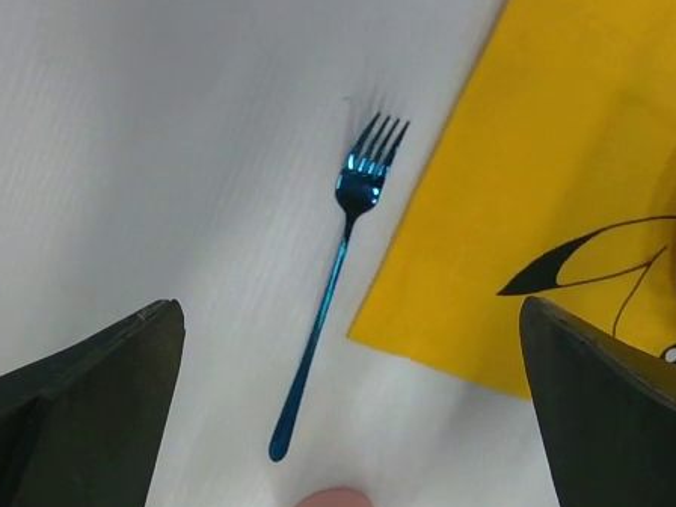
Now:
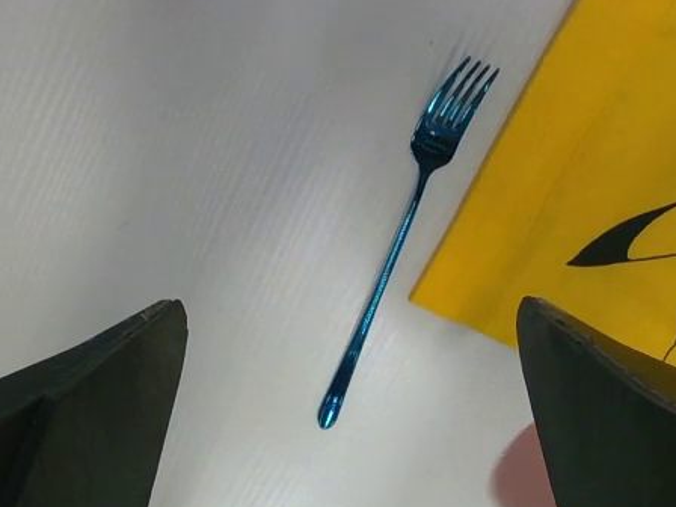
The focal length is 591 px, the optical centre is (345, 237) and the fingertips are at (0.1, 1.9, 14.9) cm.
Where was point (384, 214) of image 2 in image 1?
[316, 257]
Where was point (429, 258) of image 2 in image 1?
[363, 295]
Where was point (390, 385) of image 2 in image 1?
[335, 418]
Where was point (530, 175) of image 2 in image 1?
[453, 214]
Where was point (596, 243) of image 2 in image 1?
[524, 273]
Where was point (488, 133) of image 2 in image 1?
[409, 178]
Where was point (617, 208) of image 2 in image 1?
[543, 238]
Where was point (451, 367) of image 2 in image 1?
[393, 399]
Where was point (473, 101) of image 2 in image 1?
[388, 153]
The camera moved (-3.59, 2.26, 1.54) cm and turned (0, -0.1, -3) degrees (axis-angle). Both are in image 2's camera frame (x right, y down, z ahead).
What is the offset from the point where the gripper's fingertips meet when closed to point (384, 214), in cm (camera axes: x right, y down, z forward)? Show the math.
Match in image 1: (316, 257)
Lens distortion: small
Without the rotation = (316, 257) rotated by (0, 0.1, 3) degrees = (316, 255)
Shift in x = 316 − 384 = -68 px
Pixels from centre = 316 − 345 = -29 px
Depth = (focal length × move right − pixels from centre × move ahead) ÷ shift = (591 × (-3.59) − (-29) × 1.54) ÷ (-68) = (-2121.69 − (-44.66)) ÷ (-68) = -2077.03 ÷ (-68) = 30.5 cm
Right of the camera = (x − centre x) × depth ÷ focal length = (384 − 345) × 30.5 ÷ 591 = 2.0 cm
Down from the camera = (y − centre y) × depth ÷ focal length = (214 − 237) × 30.5 ÷ 591 = -1.2 cm
From the fingertips = (right, down, depth) − fingertips = (2.0, -1.2, 30.5) − (0.1, 1.9, 14.9) = (1.9, -3.1, 15.6) cm
Between the fingers? no
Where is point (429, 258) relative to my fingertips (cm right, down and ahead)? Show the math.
Match in image 1: (363, 295)
Lens distortion: small
Without the rotation = (363, 295) rotated by (0, 0.1, 3) degrees = (361, 296)
Shift in x = 361 − 429 = -68 px
Pixels from centre = 361 − 345 = 16 px
Depth = (focal length × move right − pixels from centre × move ahead) ÷ shift = (591 × (-3.59) − 16 × 1.54) ÷ (-68) = (-2121.69 − 24.64) ÷ (-68) = -2146.33 ÷ (-68) = 31.6 cm
Right of the camera = (x − centre x) × depth ÷ focal length = (429 − 345) × 31.6 ÷ 591 = 4.5 cm
Down from the camera = (y − centre y) × depth ÷ focal length = (258 − 237) × 31.6 ÷ 591 = 1.1 cm
From the fingertips = (right, down, depth) − fingertips = (4.5, 1.1, 31.6) − (0.1, 1.9, 14.9) = (4.4, -0.8, 16.7) cm
Between the fingers? no
